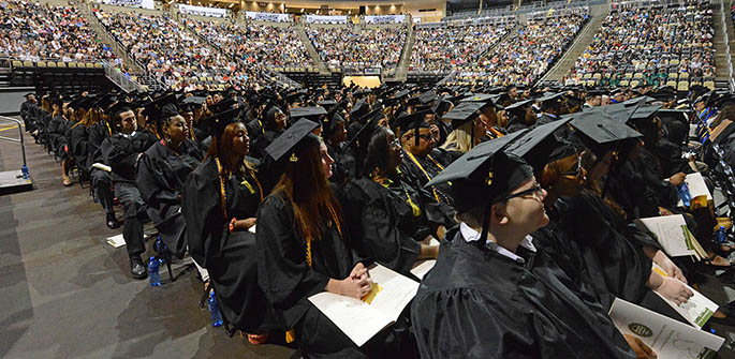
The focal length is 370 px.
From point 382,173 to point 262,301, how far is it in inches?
53.3

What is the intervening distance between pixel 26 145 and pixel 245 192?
47.4ft

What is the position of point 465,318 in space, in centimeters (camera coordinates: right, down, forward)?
(33, 46, 124)

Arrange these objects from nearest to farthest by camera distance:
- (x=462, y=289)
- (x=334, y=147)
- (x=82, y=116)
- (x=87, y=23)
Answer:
(x=462, y=289), (x=334, y=147), (x=82, y=116), (x=87, y=23)

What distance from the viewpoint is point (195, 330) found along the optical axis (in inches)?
126

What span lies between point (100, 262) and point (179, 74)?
2116 cm

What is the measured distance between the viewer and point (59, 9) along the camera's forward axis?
2577cm

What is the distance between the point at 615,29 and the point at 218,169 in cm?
3144

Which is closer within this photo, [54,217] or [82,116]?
[54,217]

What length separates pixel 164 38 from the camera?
27734 mm

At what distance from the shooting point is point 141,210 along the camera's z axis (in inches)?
167

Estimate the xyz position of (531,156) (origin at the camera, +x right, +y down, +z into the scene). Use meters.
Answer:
(0.75, -0.10, 1.71)

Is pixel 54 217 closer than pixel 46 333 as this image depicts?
No

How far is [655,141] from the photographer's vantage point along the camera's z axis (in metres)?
4.55

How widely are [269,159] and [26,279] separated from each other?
3.46 metres

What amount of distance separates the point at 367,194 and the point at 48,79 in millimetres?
23925

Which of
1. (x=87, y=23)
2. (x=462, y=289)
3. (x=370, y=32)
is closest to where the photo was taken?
(x=462, y=289)

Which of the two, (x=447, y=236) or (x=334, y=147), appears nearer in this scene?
(x=447, y=236)

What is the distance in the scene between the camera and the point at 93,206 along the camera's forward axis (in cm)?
659

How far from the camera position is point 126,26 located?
27.1 m

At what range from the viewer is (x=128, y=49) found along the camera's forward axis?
77.2 ft

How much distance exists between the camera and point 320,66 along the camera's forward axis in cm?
3189

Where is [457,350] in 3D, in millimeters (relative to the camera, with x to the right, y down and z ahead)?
(295, 562, 1222)
